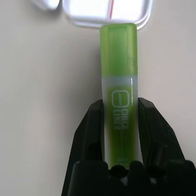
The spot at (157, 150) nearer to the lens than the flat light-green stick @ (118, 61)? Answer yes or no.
Yes.
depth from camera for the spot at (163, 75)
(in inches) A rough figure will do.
Roughly 6 inches.
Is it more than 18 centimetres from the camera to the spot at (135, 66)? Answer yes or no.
No.
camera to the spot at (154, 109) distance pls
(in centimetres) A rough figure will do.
I'd estimate 10 centimetres.
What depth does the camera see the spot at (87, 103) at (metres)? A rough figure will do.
That's 0.17 metres.
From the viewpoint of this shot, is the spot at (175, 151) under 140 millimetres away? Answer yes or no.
Yes.
